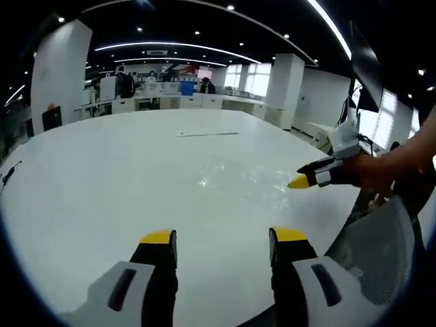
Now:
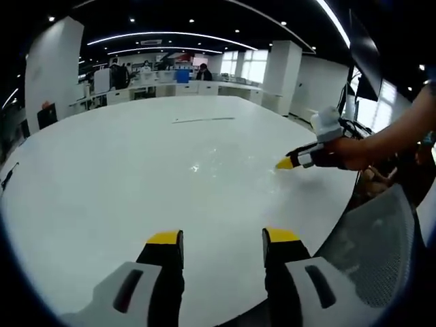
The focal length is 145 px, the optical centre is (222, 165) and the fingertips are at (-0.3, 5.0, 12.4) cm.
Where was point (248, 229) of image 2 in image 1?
[253, 241]
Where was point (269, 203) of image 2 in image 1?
[273, 217]
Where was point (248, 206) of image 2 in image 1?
[253, 219]
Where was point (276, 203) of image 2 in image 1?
[280, 218]
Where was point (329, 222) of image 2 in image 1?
[331, 235]
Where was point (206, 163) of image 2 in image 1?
[211, 178]
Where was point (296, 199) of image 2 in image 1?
[300, 215]
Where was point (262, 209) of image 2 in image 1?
[267, 222]
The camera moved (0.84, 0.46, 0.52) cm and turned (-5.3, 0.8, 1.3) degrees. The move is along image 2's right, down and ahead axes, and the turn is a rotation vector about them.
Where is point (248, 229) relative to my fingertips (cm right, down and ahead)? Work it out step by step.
Match in image 1: (253, 241)
Lens distortion: too large to triangulate
Estimated depth: about 21.9 cm
Right of the camera: about 4.3 cm
Down from the camera: about 10.4 cm
Offset = (right, down, depth) - fingertips = (4.3, 10.4, 21.9) - (-0.3, 5.0, 12.4) = (4.6, 5.4, 9.5) cm
Between the fingers? no
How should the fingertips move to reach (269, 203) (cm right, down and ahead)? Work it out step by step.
Match in image 1: (273, 217)
Lens distortion: small
With the camera's turn undone = (273, 217) rotated by (5.3, -0.8, -1.3) degrees = (270, 201)
Disparity in y = 201 - 203 = -2 px, too small to triangulate
Estimated depth: about 27.1 cm
Right of the camera: about 9.4 cm
Down from the camera: about 7.5 cm
Offset = (right, down, depth) - fingertips = (9.4, 7.5, 27.1) - (-0.3, 5.0, 12.4) = (9.7, 2.5, 14.7) cm
Between the fingers? no
